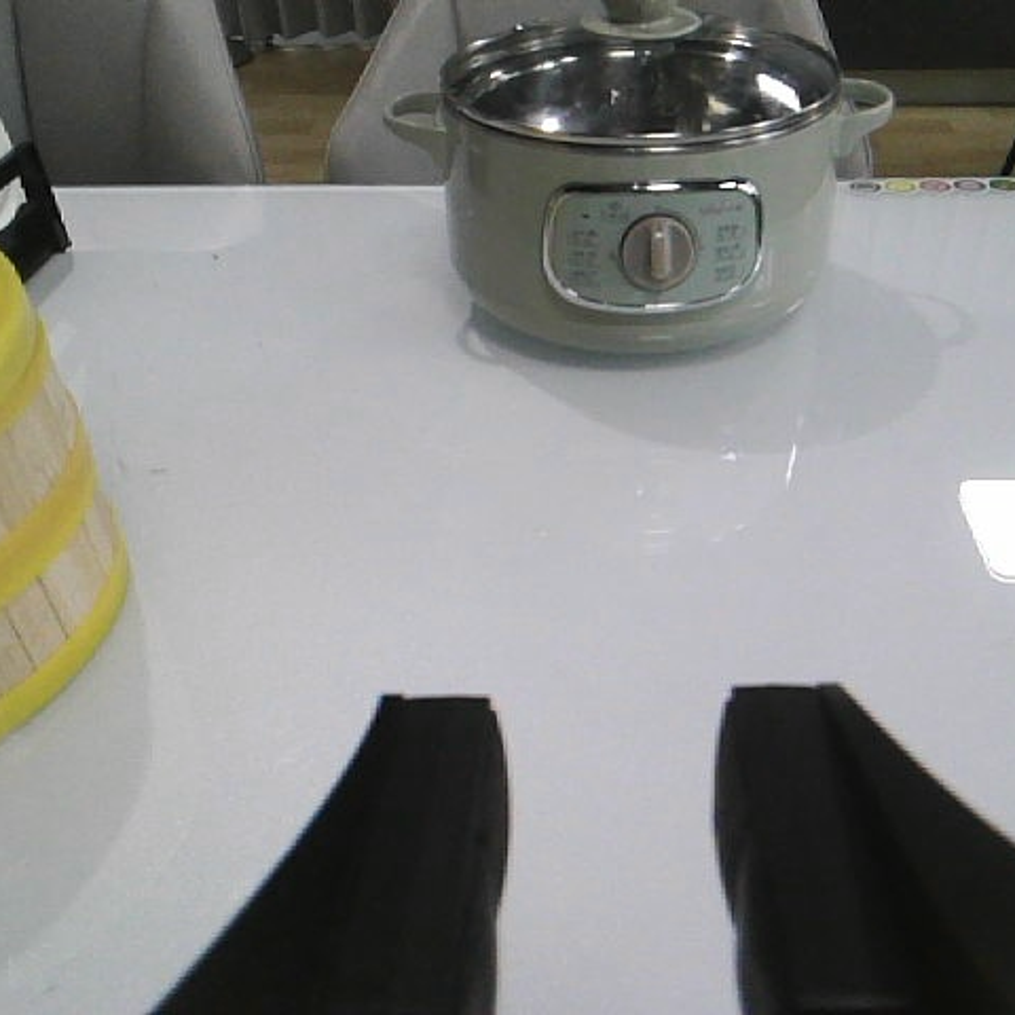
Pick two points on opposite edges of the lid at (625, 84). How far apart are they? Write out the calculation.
Real span ≈ 23.3 cm
Edges: (445, 93), (840, 75)
Span in the image = sqrt((840 - 445)^2 + (93 - 75)^2) = 395 px
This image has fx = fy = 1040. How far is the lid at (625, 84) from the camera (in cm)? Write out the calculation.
Distance = focal length * real span / span in the image = 1040 * 23.3 / 395 = 61.3 cm
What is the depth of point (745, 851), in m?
0.09
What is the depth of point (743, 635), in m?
0.45
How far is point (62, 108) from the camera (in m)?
0.97
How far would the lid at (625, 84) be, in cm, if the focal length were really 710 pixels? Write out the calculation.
Distance = focal length * real span / span in the image = 710 * 23.3 / 395 = 41.9 cm
